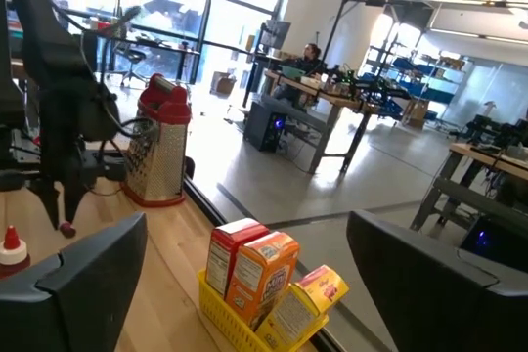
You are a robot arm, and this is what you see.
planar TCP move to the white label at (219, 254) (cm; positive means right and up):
(-2, -19)
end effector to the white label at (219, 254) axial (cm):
25
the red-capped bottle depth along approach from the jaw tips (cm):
19
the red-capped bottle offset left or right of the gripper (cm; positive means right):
-24
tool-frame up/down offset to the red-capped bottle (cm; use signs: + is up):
-15
